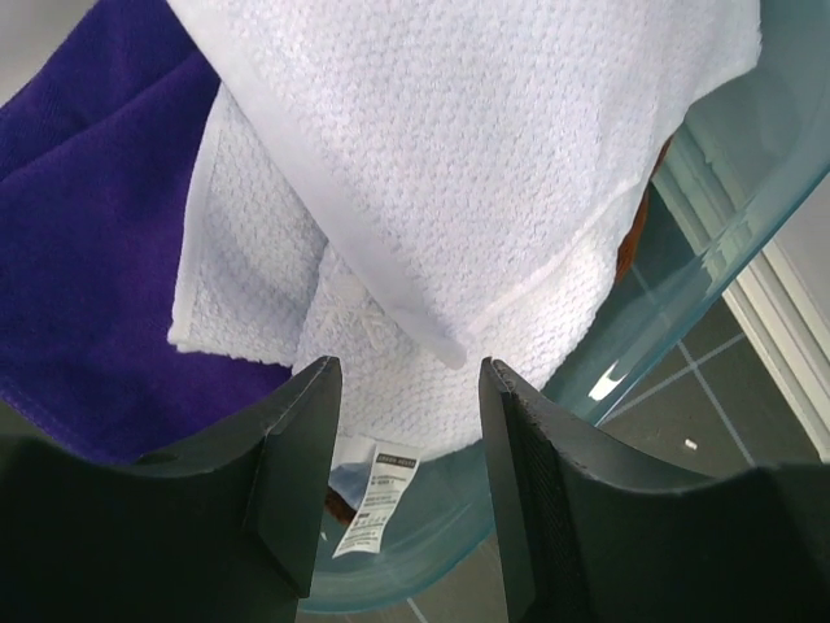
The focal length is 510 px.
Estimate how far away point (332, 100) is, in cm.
16.0
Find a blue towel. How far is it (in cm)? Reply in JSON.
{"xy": [101, 133], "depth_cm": 19.2}
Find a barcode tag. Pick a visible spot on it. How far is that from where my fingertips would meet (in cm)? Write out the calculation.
Where the fingertips would meet: pixel (407, 372), depth ≈ 14.9 cm
Barcode tag: pixel (396, 464), depth ≈ 21.0 cm
Ahead = object depth − fingertip depth = 21.0 − 14.9 = 6.1 cm
Right of the fingertips ≈ -0.6 cm
Down from the fingertips ≈ 4.5 cm
Total distance = √(ahead² + right² + down²) = √(6.1² + (-0.6)² + 4.5²) = 7.6 cm
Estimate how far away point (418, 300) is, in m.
0.172
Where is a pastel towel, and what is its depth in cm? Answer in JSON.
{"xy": [468, 146], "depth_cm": 16.5}
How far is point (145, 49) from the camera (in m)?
0.195
